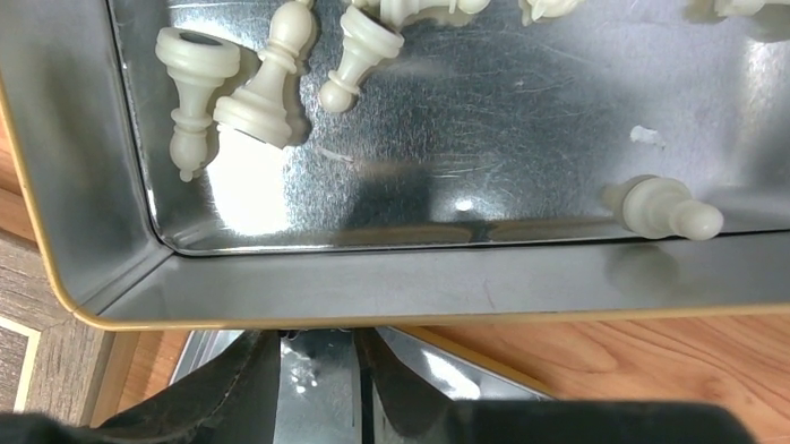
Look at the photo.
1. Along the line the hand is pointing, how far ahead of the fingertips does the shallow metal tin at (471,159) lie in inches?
About 1.2 inches.
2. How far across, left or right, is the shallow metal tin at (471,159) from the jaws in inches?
Right by 1.7 inches.
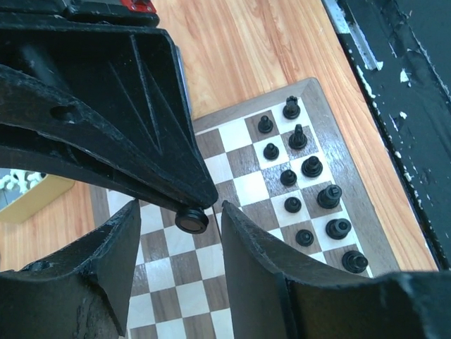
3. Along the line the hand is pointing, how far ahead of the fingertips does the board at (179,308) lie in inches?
About 0.2 inches.
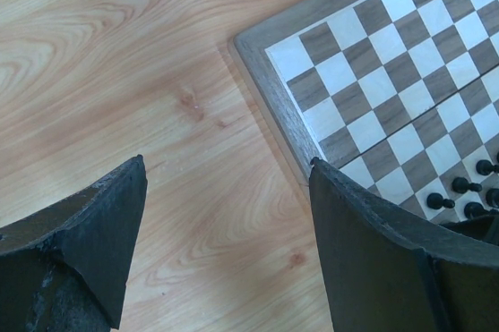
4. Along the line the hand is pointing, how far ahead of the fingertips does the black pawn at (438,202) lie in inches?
About 3.3 inches.
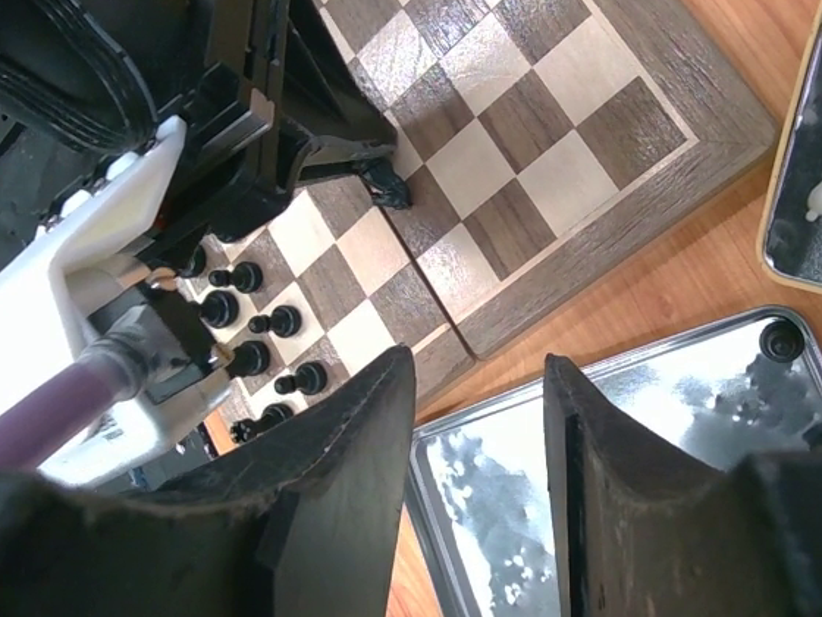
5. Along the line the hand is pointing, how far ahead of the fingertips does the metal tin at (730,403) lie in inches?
About 1.6 inches.
